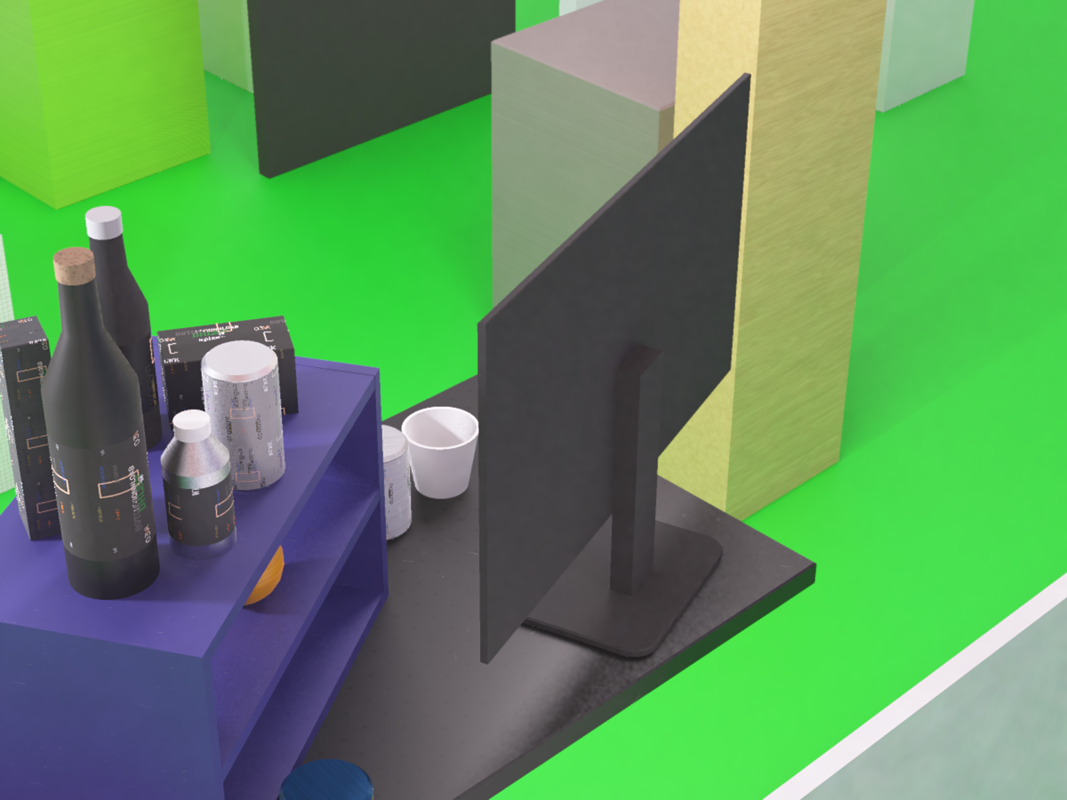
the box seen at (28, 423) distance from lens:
1.7 m
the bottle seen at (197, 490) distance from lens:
1.7 m
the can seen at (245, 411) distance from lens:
1.8 m
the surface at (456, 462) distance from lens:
2.3 m
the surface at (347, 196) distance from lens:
4.7 m
